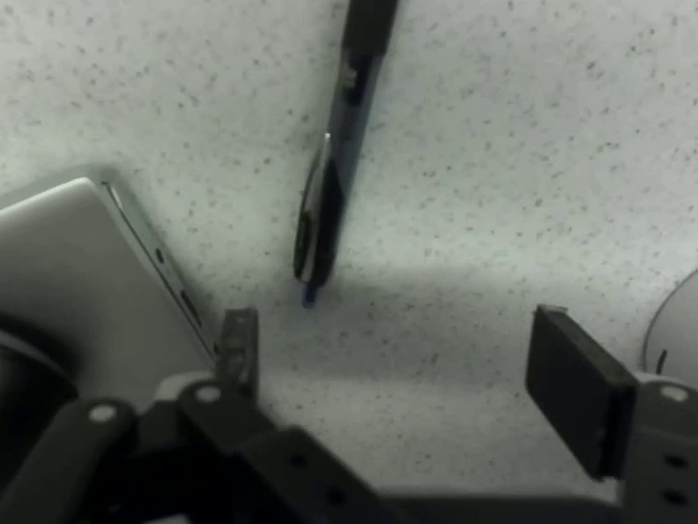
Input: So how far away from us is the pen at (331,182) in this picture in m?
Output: 0.189
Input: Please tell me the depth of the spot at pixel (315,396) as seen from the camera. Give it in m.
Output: 0.238
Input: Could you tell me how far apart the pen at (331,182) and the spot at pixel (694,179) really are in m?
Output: 0.106
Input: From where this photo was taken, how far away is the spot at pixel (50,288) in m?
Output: 0.177
